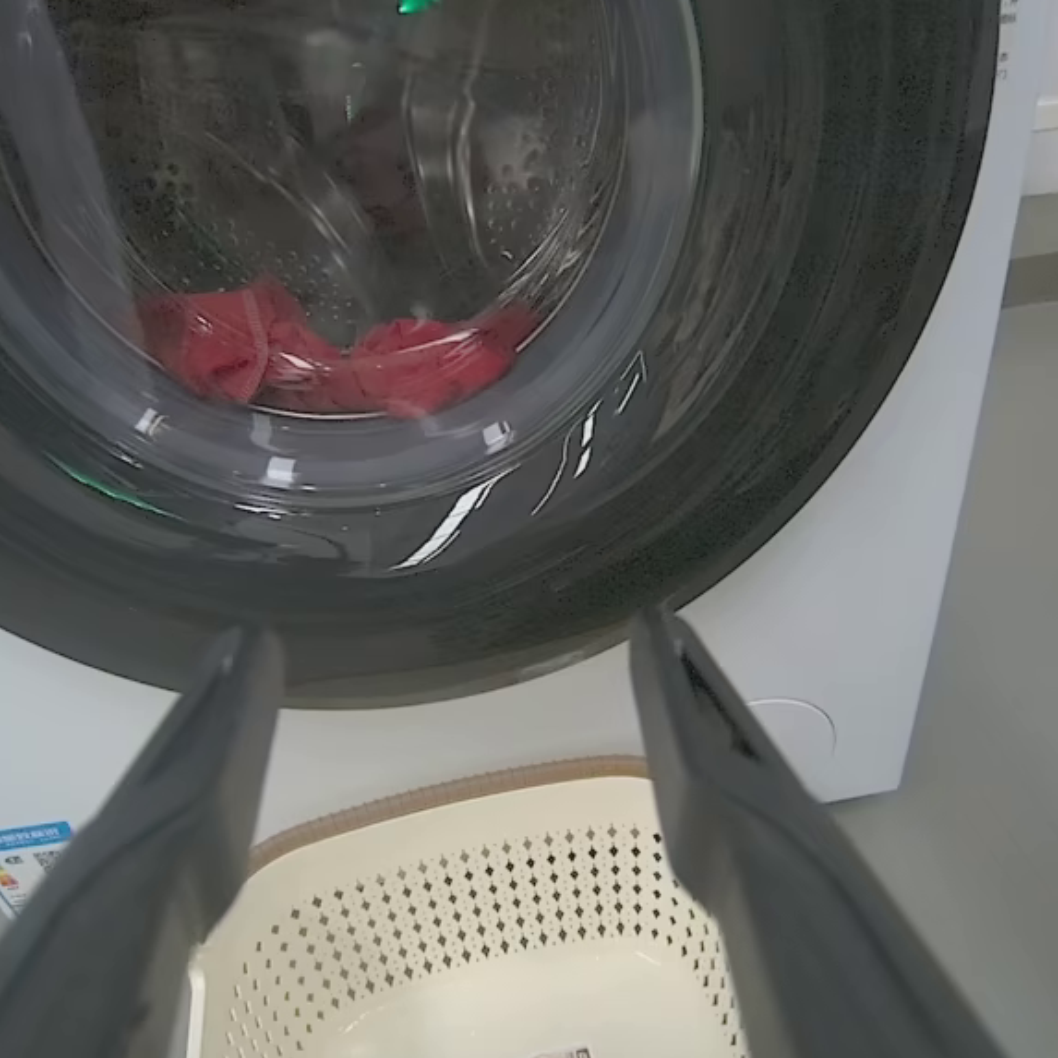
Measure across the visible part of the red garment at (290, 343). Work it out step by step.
Real size ≈ 18.0 cm
Edge pixels: (144, 325), (506, 371)
Apparent size = √((506 - 144)² + (371 - 325)²) = 365 px
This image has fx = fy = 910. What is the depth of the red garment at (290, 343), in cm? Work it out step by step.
Distance = focal length × real size / apparent size = 910 × 18.0 / 365 = 44.9 cm
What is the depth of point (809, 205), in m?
0.329
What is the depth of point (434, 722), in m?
0.496
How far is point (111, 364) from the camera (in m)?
0.412
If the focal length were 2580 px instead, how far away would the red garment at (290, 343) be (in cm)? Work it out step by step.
Distance = focal length × real size / apparent size = 2580 × 18.0 / 365 = 127.2 cm
